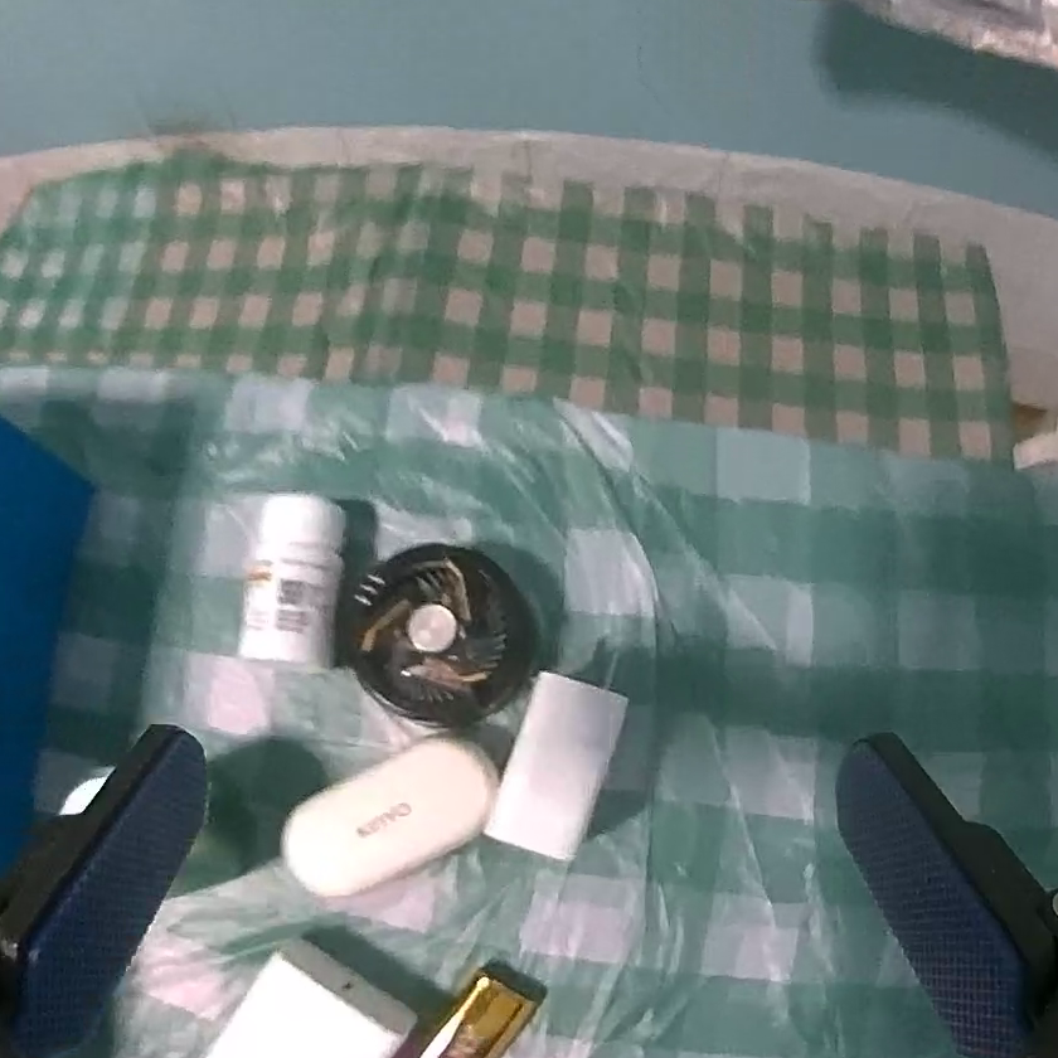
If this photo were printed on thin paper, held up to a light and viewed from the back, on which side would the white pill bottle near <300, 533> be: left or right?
Right
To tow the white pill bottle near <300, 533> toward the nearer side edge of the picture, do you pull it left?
Yes
